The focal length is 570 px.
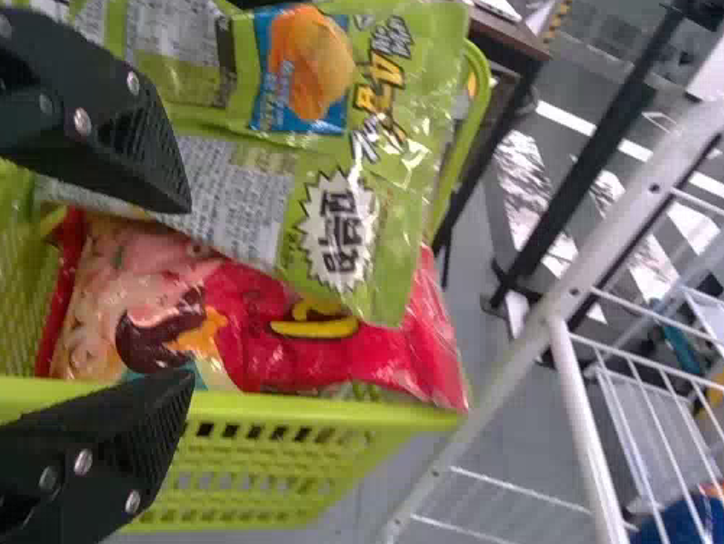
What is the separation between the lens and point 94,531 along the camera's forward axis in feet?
0.427

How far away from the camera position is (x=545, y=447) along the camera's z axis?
165.4 centimetres

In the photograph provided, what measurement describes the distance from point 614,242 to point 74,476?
285 mm

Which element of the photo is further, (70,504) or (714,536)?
(714,536)

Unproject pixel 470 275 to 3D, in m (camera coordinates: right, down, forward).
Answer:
(0.444, 0.016, 2.315)

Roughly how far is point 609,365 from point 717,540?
1.846 m

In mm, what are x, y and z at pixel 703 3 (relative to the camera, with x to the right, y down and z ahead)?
(912, -720, 1482)

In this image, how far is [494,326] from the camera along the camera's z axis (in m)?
2.075

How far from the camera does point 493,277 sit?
2371 millimetres

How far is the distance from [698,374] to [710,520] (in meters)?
1.952

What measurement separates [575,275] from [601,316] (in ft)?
7.238

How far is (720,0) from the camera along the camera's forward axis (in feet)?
4.771

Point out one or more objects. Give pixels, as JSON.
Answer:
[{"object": "green bag", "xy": [237, 184]}]

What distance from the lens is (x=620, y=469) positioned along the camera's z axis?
1667 millimetres

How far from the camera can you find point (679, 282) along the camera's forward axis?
172.0cm

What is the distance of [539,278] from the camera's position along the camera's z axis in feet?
7.735

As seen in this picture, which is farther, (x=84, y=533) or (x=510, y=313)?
(x=510, y=313)

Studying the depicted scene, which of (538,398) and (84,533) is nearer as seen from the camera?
(84,533)
